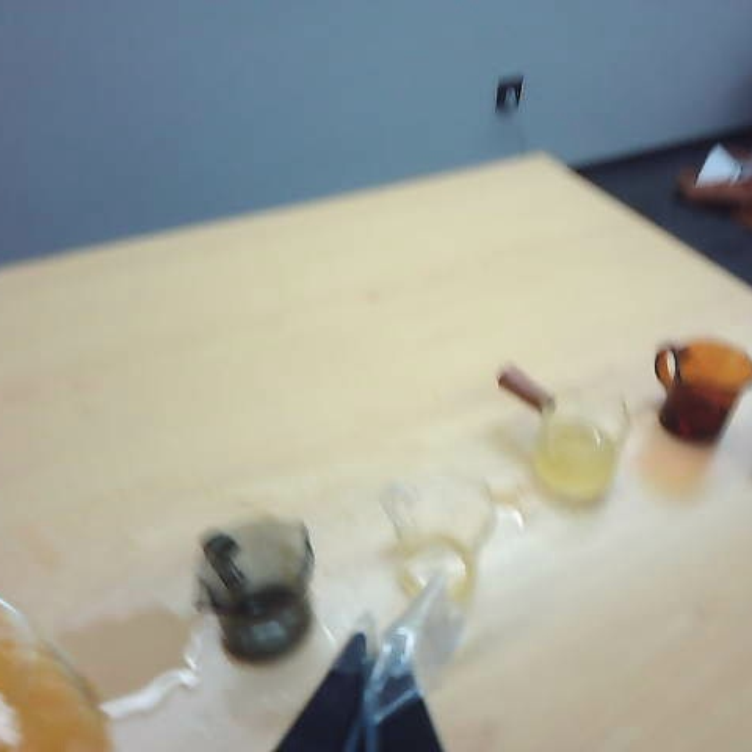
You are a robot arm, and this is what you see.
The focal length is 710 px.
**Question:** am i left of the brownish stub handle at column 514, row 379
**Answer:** Yep.

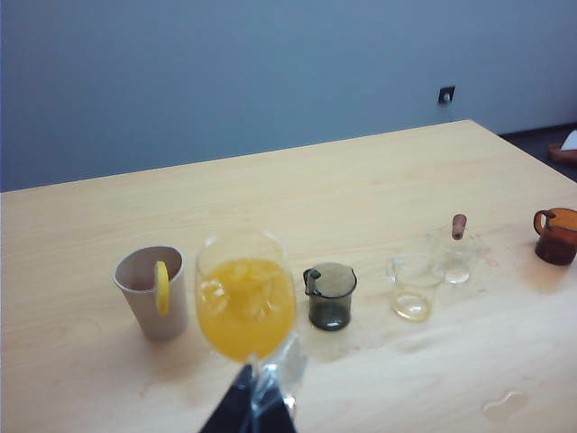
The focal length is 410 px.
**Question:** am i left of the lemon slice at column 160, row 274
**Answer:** Nope.

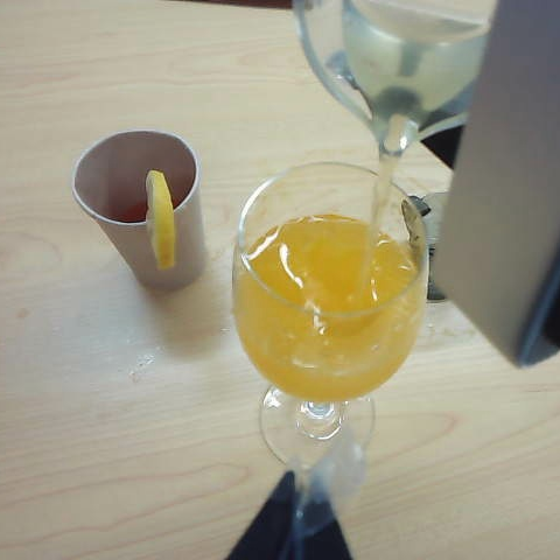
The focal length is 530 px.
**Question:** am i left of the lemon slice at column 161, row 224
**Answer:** Nope.

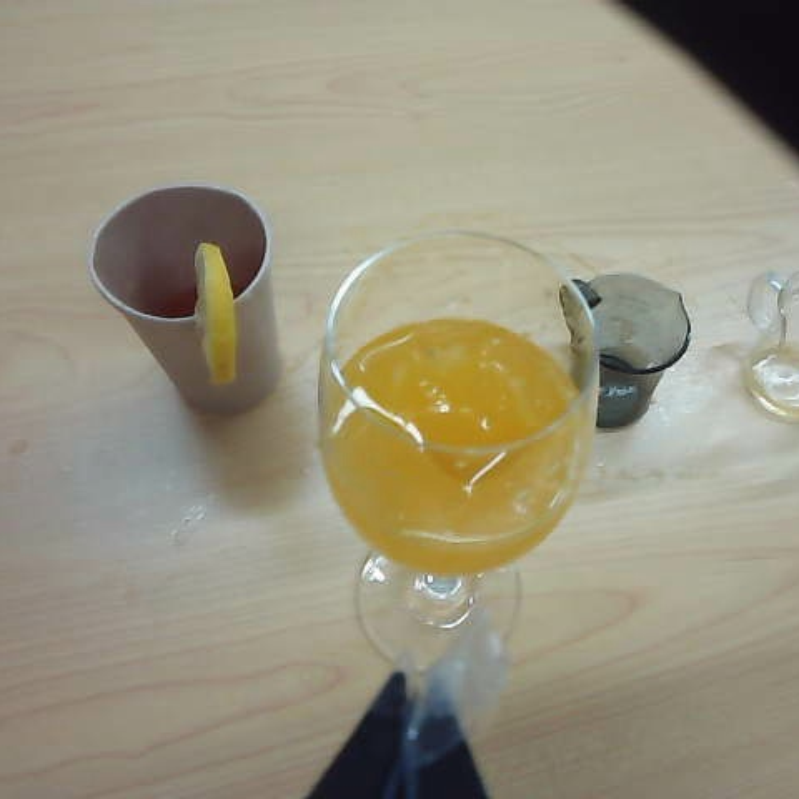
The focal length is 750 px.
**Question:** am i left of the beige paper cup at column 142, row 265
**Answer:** Nope.

